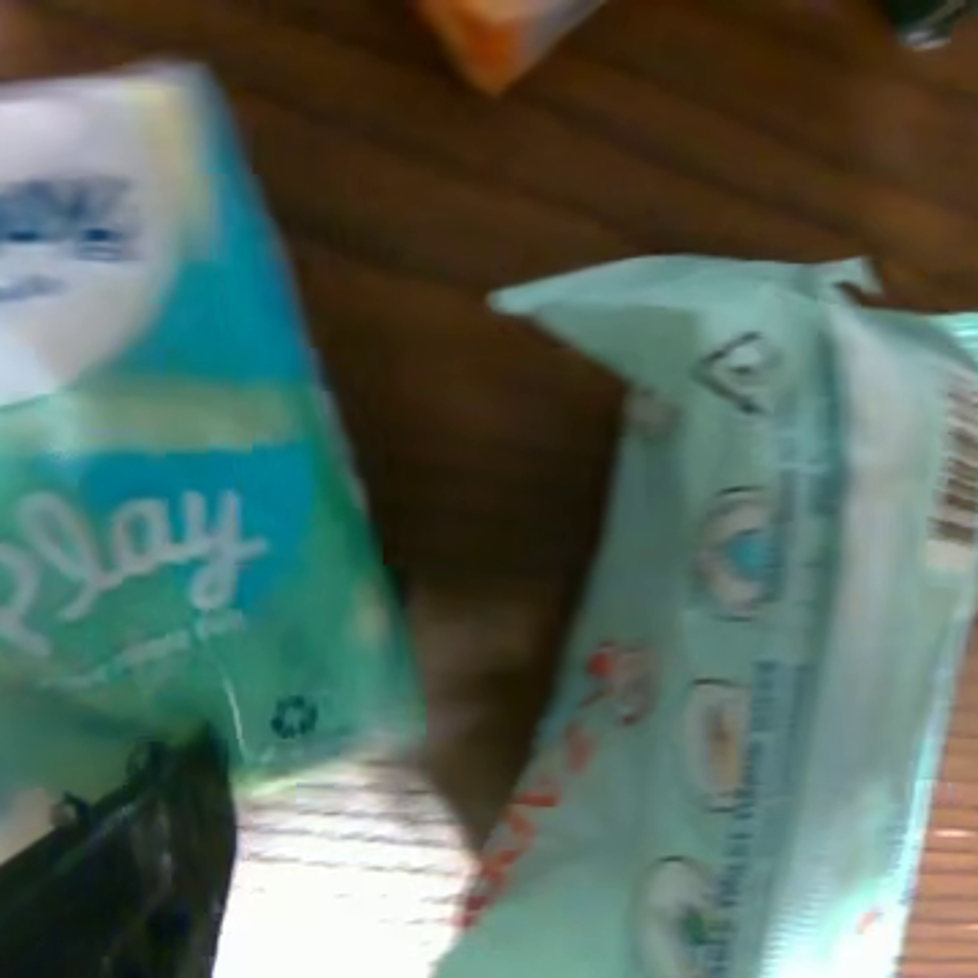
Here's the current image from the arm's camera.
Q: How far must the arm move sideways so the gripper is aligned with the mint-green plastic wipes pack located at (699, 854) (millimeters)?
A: From here, 11 mm to the right.
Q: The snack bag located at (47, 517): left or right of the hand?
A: Left, as far as I can tell.
